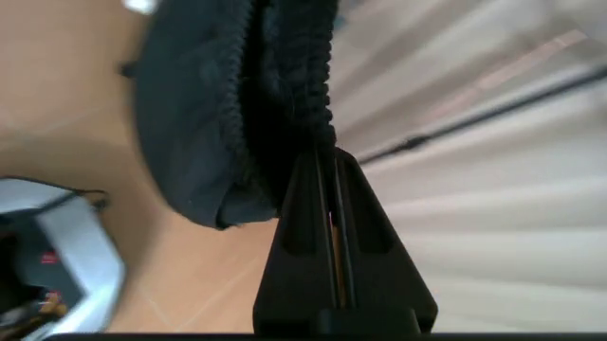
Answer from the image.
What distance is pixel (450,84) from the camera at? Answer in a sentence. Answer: The depth is 31.7 inches.
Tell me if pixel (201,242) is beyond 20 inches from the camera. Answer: Yes.
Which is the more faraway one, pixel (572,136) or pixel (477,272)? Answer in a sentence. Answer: Pixel (477,272) is further.
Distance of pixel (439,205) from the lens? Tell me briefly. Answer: Depth: 40.3 inches.
